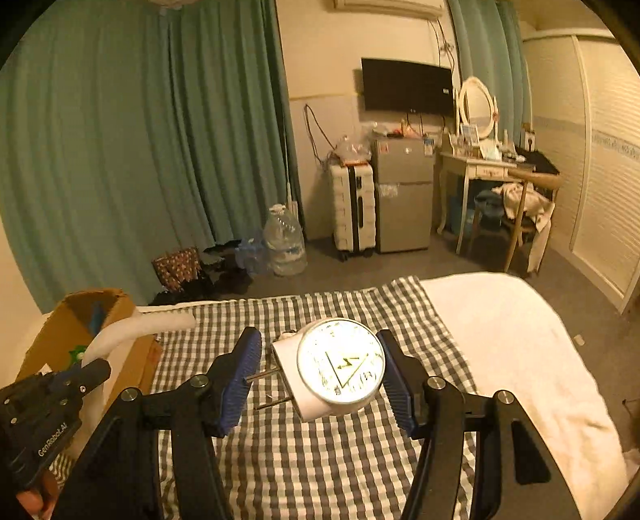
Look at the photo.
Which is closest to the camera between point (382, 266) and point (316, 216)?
Point (382, 266).
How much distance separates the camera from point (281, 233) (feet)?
4.8 ft.
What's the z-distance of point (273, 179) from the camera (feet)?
6.1 ft.
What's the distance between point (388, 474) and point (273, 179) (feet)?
6.3 ft.
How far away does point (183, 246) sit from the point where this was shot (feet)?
5.7 ft.
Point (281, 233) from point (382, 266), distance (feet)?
2.2 ft.
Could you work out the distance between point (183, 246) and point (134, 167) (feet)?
2.5 ft.
